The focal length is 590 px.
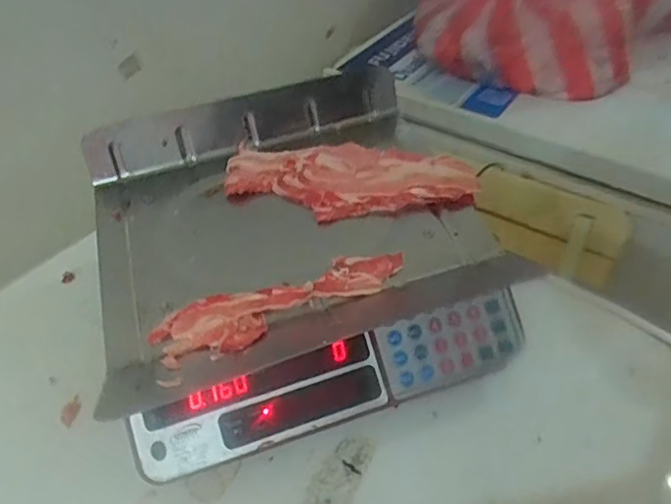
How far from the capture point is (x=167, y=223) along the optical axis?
1.881 feet

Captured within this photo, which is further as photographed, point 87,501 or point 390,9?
point 390,9

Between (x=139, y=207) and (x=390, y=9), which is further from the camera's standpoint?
(x=390, y=9)

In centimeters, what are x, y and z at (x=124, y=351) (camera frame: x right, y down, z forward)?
(-16.7, 7.9, 46.3)

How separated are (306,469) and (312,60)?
2.690ft

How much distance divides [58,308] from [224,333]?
282mm

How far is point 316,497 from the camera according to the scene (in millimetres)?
482

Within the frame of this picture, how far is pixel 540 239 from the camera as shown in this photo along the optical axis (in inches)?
33.25

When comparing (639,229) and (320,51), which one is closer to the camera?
(639,229)

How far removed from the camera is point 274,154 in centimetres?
62.9

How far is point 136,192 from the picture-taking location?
615 mm

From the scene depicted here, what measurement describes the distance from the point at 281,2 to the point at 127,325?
0.739 meters

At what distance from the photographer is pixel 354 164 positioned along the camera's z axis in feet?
1.913

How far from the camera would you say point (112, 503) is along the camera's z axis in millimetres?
481

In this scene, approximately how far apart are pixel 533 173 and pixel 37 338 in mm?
671

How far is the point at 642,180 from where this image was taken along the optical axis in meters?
0.765

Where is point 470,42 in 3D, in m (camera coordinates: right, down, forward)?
(0.191, -0.295, 0.826)

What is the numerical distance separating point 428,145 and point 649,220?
0.328m

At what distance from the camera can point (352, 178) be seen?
577 mm

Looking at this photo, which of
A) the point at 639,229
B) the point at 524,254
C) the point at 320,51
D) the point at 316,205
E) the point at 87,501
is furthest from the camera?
the point at 320,51

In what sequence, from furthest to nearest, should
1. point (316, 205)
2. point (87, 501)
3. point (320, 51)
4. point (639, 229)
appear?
1. point (320, 51)
2. point (639, 229)
3. point (316, 205)
4. point (87, 501)

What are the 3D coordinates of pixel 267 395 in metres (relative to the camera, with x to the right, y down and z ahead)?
(-0.057, 0.120, 0.492)

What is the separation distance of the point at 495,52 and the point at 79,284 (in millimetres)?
647
